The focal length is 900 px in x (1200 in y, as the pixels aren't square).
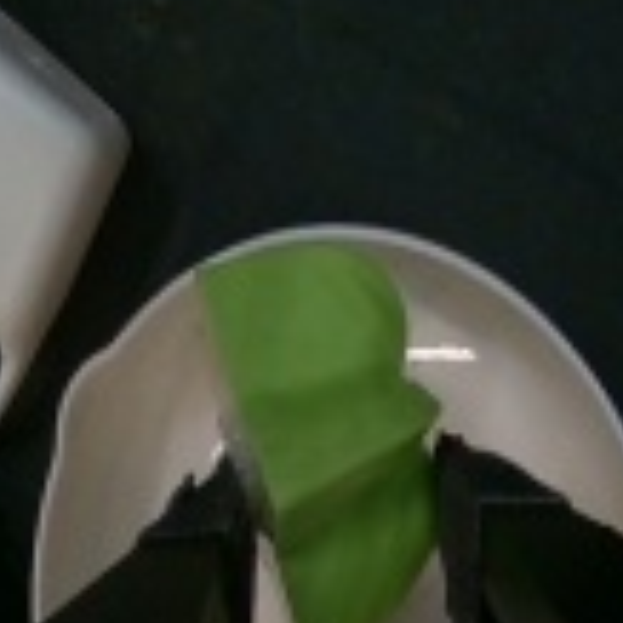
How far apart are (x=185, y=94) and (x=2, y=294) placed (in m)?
0.047

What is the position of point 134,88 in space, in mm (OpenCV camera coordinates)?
(-36, -34, 184)

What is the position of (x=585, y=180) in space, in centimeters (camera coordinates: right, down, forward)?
(5.2, -1.9, 17.3)

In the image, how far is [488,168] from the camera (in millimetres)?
176

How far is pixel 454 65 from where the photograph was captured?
175mm

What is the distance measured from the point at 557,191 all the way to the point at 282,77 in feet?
0.183

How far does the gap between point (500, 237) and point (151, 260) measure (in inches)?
2.78

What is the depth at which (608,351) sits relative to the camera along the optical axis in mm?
175

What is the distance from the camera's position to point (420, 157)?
17.7cm

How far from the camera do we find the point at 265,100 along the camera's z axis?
0.181 metres

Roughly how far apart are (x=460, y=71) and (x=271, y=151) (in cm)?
3.9

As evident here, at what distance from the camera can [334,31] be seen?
0.583ft

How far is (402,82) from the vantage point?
17.7 cm

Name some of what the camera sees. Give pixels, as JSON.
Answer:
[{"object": "small white plate", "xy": [528, 431]}]

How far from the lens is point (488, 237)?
0.177 m
